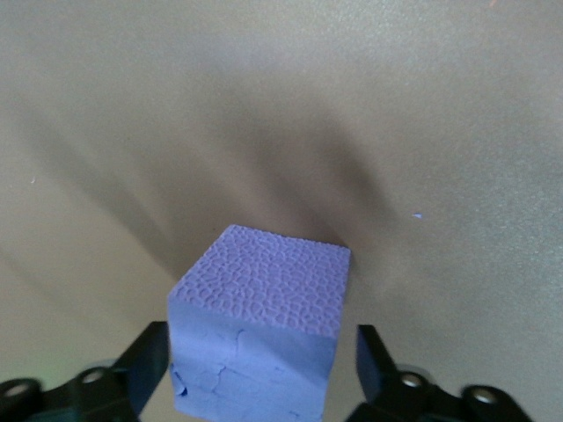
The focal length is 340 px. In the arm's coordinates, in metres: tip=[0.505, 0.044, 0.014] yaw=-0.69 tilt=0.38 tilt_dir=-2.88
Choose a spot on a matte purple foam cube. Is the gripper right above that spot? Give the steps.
Matte purple foam cube: at (255, 311)
Going straight down, the gripper lands at: (262, 343)
Error right in the picture ≈ 0.008 m, ignoring height (the point only appears left of the landing spot because of the viewpoint)
Error up in the picture ≈ 0.045 m
Picture right, in the arm's axes = (cos(yaw), sin(yaw)) = (cos(-0.69), sin(-0.69)) = (0.771, -0.637)
Picture up, in the arm's axes = (-sin(yaw), cos(yaw)) = (0.637, 0.771)
Move = error right · picture right + error up · picture up = 0.008 · (0.771, -0.637) + 0.045 · (0.637, 0.771) = (0.035, 0.030) m
Target = tip + move = (0.505, 0.044) + (0.035, 0.030) = (0.540, 0.074) m
Length of the move = √(0.035² + 0.030²) = 0.046 m
Lined up (within 0.02 m)? 0.046 ≥ 0.02, so no
